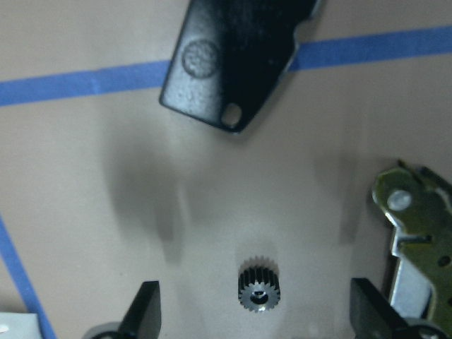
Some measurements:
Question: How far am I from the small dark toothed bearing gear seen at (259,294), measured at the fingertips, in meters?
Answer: 0.01 m

